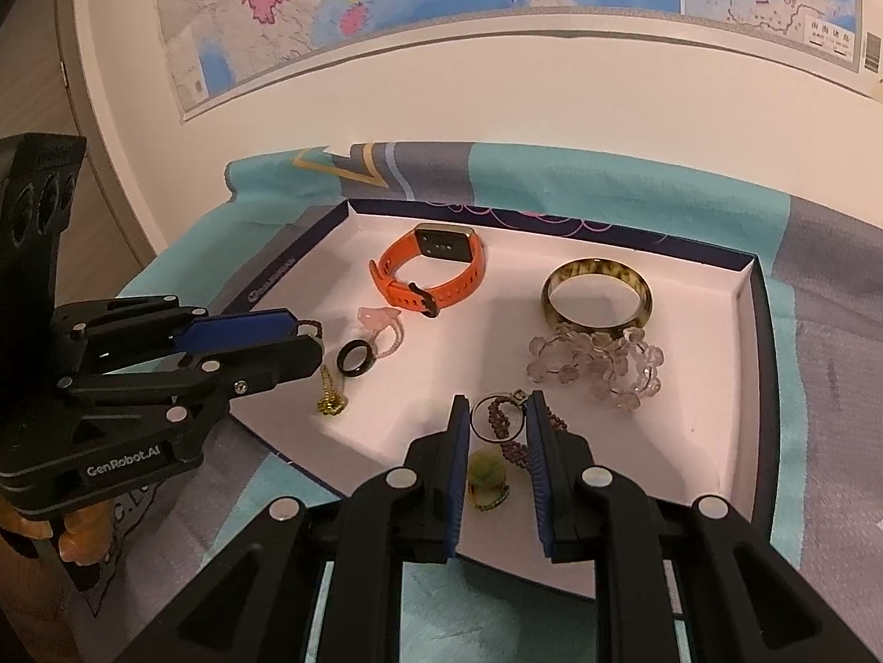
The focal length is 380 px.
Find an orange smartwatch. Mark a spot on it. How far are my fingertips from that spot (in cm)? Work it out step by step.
Where the fingertips would meet: pixel (498, 417), depth ≈ 12.9 cm
Orange smartwatch: pixel (446, 242), depth ≈ 24.2 cm
Ahead = object depth − fingertip depth = 24.2 − 12.9 = 11.3 cm
Right of the fingertips ≈ -3.3 cm
Down from the fingertips ≈ -8.1 cm
Distance = √(ahead² + right² + down²) = √(11.3² + (-3.3)² + (-8.1)²) = 14.3 cm
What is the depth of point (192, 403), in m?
0.088
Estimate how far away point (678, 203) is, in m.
0.244
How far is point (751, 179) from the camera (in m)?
0.222
